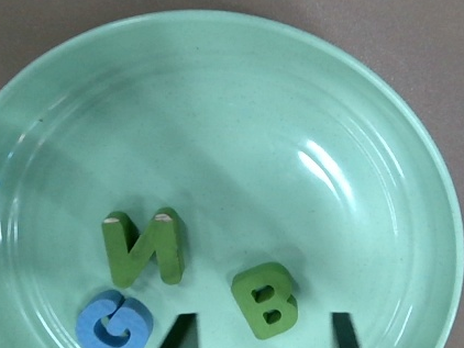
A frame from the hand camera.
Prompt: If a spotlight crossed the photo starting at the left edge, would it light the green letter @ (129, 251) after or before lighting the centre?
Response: before

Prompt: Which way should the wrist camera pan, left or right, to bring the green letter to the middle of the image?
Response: left

